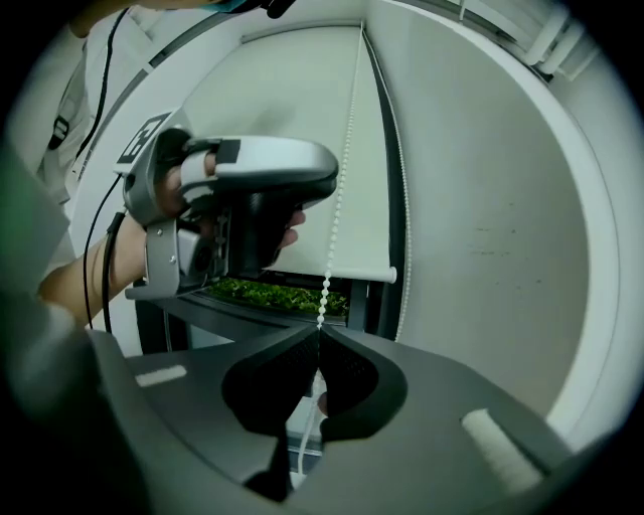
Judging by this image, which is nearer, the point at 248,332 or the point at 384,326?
the point at 384,326

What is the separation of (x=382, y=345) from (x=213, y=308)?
39.7 centimetres

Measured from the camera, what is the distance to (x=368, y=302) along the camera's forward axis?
0.27 m

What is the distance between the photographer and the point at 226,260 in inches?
4.51

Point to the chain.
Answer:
(342,172)

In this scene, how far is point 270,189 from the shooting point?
0.10 meters

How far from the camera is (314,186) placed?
0.10m

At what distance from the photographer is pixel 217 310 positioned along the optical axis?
31.4 centimetres

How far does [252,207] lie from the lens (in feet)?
0.36

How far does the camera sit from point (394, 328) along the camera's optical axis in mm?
222

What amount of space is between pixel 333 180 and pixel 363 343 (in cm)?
10.9

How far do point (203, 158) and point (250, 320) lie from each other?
12.73 inches

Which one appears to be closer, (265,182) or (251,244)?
(265,182)

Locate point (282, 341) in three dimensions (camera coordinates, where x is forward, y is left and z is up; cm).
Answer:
(7.7, 2.3, -4.9)

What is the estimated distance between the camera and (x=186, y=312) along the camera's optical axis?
32.6 cm

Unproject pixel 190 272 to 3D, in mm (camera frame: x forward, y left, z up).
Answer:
(79, 85, -11)

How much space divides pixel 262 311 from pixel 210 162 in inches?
11.60

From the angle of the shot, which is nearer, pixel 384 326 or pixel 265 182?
pixel 265 182
